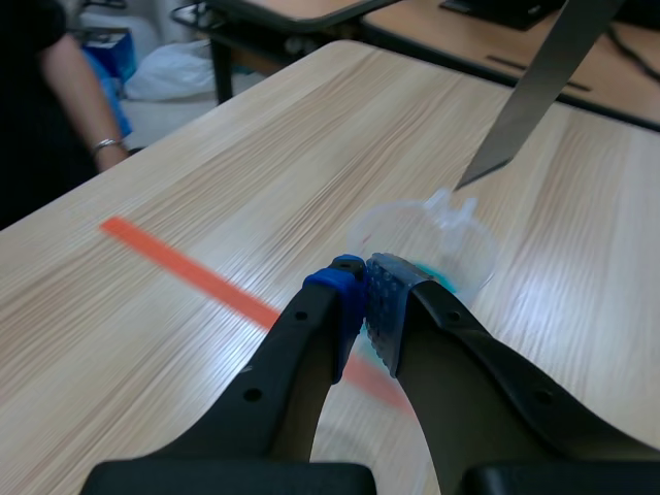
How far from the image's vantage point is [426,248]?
30.5 centimetres

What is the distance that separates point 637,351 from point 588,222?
0.502ft

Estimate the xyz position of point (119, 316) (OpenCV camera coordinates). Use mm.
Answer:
(-165, 46, 310)

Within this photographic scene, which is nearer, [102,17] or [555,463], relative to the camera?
[555,463]

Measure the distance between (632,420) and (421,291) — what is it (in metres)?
0.294

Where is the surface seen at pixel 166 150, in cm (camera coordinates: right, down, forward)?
(-18.9, -12.1, 45.8)

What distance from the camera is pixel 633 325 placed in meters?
0.336

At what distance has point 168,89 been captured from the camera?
2.039 m

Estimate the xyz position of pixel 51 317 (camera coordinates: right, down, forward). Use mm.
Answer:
(-216, 47, 306)

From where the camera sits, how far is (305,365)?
69mm

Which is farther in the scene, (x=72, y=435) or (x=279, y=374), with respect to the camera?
(x=72, y=435)

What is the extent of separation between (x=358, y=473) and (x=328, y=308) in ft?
0.146

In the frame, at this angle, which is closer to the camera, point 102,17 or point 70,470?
point 70,470

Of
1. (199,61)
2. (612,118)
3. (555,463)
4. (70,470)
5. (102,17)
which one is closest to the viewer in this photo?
(555,463)

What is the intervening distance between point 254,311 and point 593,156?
18.44 inches

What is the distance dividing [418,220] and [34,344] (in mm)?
293

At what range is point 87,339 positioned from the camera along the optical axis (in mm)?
295

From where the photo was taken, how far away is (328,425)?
26.6 cm

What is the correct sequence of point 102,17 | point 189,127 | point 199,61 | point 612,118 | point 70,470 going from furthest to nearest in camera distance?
point 102,17, point 199,61, point 612,118, point 189,127, point 70,470

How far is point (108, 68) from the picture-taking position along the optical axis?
1.997 metres

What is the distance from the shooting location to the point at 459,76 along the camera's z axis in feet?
2.101

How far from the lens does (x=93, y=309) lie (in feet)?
1.025

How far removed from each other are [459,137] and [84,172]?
52.4 centimetres
